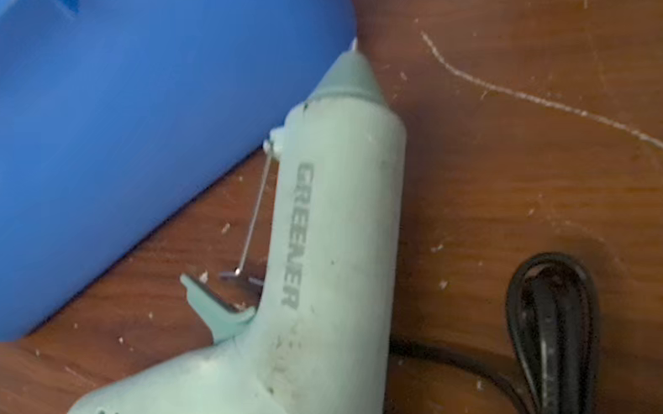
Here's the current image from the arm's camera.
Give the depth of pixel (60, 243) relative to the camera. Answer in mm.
267

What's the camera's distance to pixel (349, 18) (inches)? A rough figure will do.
11

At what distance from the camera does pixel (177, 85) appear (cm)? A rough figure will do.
24

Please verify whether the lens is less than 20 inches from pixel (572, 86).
Yes

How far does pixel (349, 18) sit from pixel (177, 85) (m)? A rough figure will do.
0.08

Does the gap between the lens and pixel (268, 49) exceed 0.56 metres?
No

